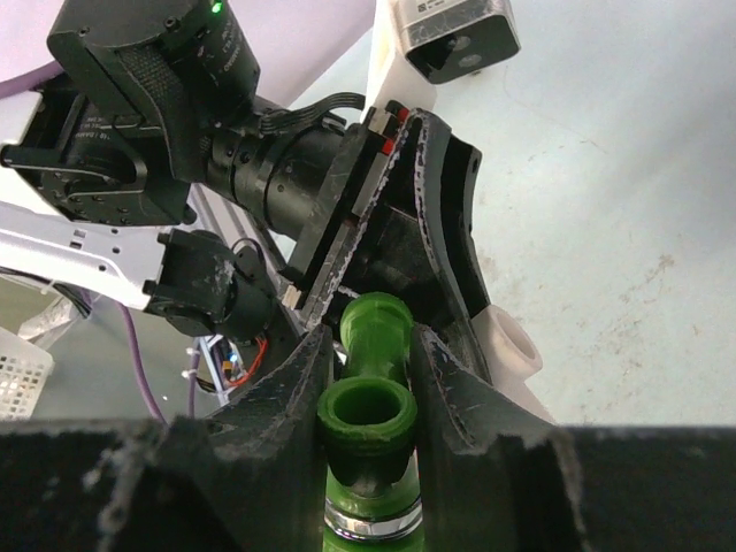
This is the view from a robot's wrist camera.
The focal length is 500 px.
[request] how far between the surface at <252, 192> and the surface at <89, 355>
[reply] 0.608m.
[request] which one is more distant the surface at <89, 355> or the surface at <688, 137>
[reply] The surface at <89, 355>.
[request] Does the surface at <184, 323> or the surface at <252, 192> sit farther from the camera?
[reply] The surface at <184, 323>.
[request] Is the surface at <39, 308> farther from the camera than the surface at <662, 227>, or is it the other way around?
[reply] The surface at <39, 308>.
